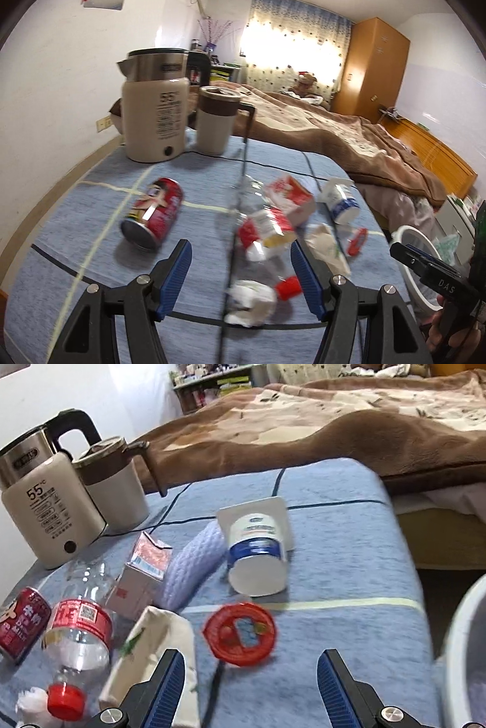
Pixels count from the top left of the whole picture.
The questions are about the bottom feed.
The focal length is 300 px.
Prompt: The red round lid located at <241, 633> — how wide is it in reality? Use mm.
Response: 46 mm

Prompt: Along the viewing direction, how far away is the bed located at <422, 420>? Use mm.
Response: 532 mm

Prompt: Depth-wise, which is further back, the red can located at <19, 625> or the red cap located at <66, 703>?
Response: The red can

Prompt: Need depth of the red round lid located at <241, 633> from the camera. Use mm.
Response: 191 mm

Prompt: Report the point-to-point distance between the red cap located at <66, 703> and the red-white carton located at <143, 577>. Use mm.
Response: 114 mm

